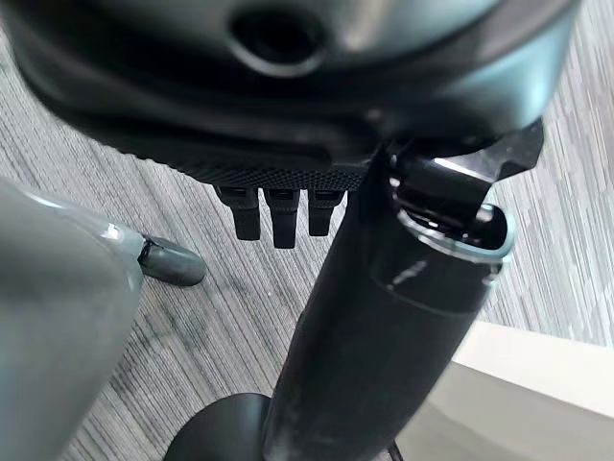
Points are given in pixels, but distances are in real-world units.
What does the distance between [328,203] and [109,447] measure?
627mm

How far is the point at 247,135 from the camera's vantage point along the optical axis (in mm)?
58

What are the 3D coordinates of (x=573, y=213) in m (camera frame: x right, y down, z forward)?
(1.072, -0.117, 1.236)

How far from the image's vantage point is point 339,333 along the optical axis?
0.272 ft

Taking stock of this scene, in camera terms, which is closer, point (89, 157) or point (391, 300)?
point (391, 300)

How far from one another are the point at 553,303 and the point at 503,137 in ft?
4.81

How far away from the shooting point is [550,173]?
1.13 m

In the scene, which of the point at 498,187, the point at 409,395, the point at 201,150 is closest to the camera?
the point at 201,150

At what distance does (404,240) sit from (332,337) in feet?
0.12

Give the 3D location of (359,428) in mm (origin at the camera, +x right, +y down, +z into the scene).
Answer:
(13, 61, 95)

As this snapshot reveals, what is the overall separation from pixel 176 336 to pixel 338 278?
0.55 metres

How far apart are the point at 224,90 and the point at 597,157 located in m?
1.86

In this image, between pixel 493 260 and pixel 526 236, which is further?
pixel 526 236

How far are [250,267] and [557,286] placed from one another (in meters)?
1.28

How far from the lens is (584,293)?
4.340 feet

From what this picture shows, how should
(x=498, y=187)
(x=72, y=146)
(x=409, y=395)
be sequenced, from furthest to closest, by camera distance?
(x=498, y=187) > (x=72, y=146) > (x=409, y=395)

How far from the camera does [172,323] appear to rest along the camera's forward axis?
1.729 feet

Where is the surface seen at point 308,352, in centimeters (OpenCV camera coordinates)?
(-0.4, 3.6, 9.5)

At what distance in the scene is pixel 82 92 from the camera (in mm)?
47

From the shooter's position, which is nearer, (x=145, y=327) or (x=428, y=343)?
(x=428, y=343)

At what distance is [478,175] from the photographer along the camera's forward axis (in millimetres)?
63

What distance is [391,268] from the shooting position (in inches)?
2.73

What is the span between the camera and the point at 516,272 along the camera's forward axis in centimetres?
103.4
